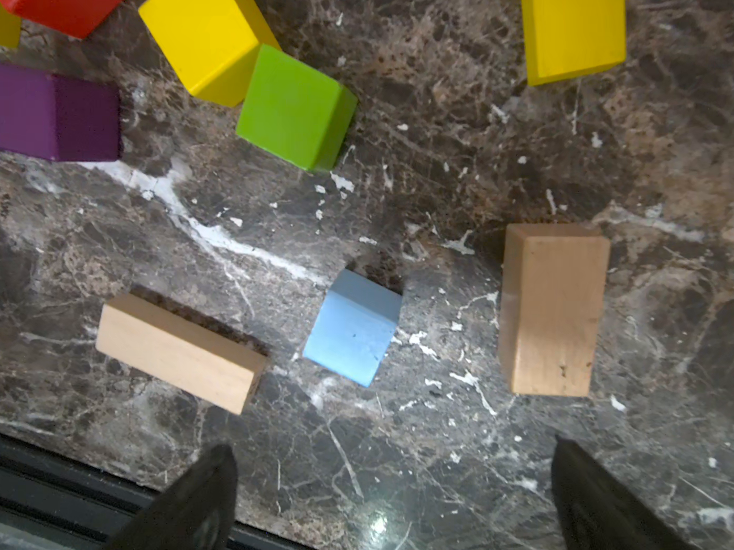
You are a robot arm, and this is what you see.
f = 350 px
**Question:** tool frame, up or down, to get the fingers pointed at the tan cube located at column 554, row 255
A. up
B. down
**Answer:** A

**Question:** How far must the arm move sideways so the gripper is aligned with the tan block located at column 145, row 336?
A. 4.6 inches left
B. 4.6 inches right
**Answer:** A

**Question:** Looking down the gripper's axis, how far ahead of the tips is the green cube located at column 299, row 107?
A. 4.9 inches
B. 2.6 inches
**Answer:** B

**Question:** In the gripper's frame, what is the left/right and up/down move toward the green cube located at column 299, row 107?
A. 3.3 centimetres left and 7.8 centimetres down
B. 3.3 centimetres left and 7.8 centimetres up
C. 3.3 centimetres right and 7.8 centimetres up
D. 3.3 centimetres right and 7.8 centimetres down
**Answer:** B

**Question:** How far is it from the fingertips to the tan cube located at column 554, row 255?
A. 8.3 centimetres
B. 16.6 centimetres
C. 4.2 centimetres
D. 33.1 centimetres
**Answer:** A

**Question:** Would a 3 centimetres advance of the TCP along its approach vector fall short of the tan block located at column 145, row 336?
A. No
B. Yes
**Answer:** B

